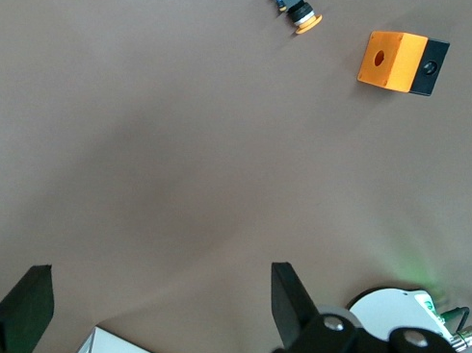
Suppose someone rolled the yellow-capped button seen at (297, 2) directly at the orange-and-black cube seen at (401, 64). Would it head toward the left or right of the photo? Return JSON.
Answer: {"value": "right"}
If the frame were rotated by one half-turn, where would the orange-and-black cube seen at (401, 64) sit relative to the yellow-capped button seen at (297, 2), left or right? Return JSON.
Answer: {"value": "left"}
